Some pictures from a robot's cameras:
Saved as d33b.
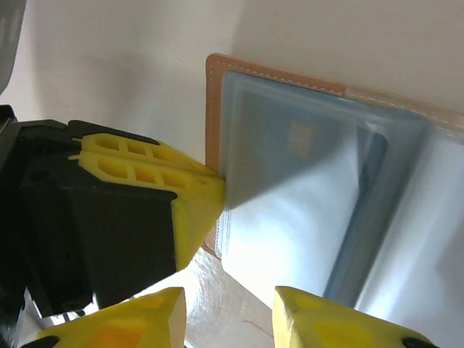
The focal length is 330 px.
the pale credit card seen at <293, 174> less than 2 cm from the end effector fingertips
No

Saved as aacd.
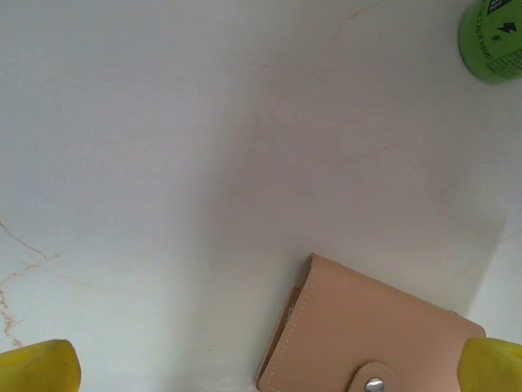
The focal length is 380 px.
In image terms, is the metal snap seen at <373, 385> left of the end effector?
No

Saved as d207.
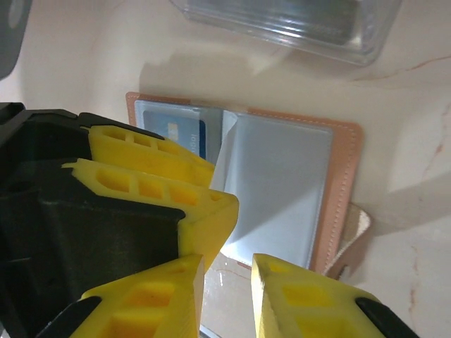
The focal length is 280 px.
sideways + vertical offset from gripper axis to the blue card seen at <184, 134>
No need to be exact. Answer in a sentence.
That's 3 cm left and 1 cm up.

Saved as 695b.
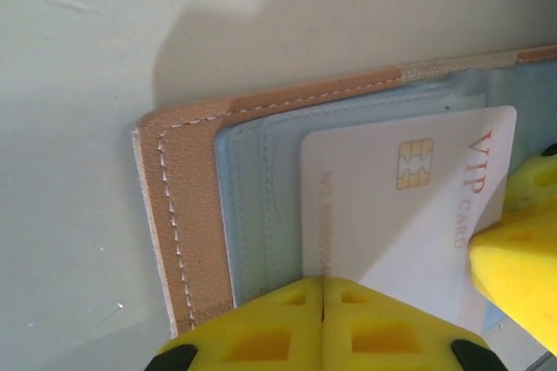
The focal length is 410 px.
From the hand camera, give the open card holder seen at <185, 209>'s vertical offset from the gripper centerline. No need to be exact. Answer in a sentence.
Shift 3 cm up to line up.

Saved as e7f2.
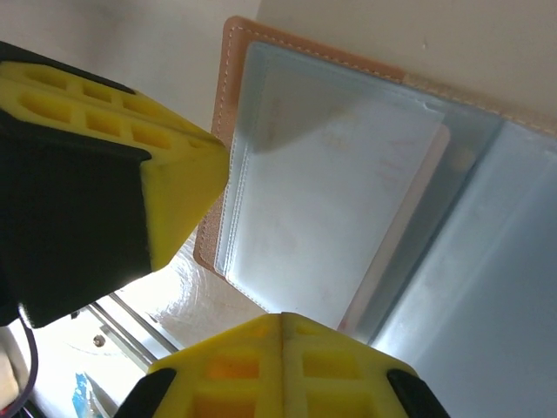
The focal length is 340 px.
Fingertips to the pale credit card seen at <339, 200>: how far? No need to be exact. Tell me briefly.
Estimated at 4 cm.

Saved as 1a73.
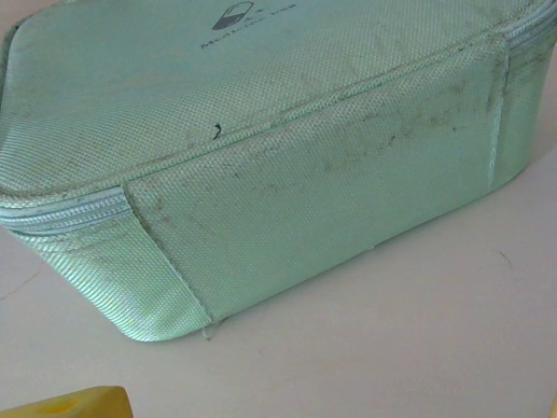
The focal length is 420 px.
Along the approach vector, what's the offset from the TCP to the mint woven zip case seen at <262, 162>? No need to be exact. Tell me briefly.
10 cm or so.

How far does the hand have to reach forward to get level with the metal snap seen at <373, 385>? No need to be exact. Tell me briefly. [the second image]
About 6 cm, forward only.

